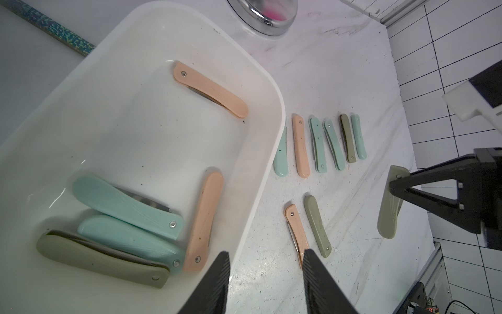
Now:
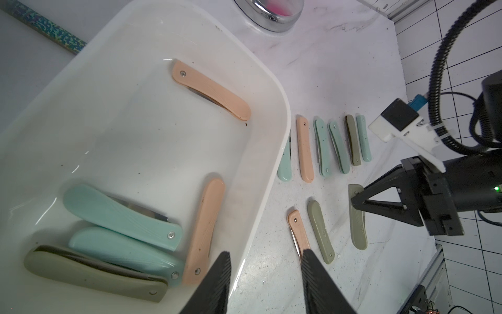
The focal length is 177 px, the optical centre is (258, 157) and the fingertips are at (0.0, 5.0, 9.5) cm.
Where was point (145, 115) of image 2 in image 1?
[148, 113]
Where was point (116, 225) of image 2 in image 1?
[121, 214]
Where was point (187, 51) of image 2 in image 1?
[187, 53]
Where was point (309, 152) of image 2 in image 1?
[305, 149]
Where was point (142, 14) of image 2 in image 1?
[146, 19]
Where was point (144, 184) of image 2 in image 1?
[147, 176]
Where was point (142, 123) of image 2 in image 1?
[145, 120]
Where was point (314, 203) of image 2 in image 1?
[310, 198]
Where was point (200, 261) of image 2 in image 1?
[200, 250]
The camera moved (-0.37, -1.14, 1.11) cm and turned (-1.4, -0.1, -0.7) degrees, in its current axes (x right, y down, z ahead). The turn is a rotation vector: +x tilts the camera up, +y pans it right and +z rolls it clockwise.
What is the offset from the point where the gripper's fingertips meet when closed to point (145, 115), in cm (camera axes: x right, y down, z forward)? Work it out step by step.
In image 1: (148, 113)
Lens distortion: small
With the camera's turn undone = (148, 113) rotated by (1.4, 0.1, 0.7) degrees = (148, 107)
Disparity in y = 107 − 115 = -8 px, too small to triangulate
Depth ≈ 17.6 cm
Right of the camera ≈ -11.3 cm
Down from the camera ≈ -3.9 cm
From the fingertips = (right, down, depth) − fingertips = (-11.3, -3.9, 17.6) − (0.0, 5.0, 9.5) = (-11.3, -8.9, 8.1) cm
Between the fingers? no
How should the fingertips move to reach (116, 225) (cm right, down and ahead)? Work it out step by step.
In image 1: (121, 214)
Lens distortion: small
With the camera's turn undone = (121, 214) rotated by (1.4, 0.1, 0.7) degrees = (122, 208)
Disparity in y = 208 − 225 = -17 px
Pixels from centre = 208 − 157 = 51 px
Depth = (focal length × move down − pixels from centre × move ahead) / disparity = (177 × (-1.14) − 51 × 1.11) / (-17) = (-201.78 − 56.61) / (-17) = -258.39 / (-17) = 15.2 cm
Right of the camera ≈ -12.3 cm
Down from the camera ≈ 5.5 cm
From the fingertips = (right, down, depth) − fingertips = (-12.3, 5.5, 15.2) − (0.0, 5.0, 9.5) = (-12.3, 0.5, 5.7) cm
Between the fingers? no
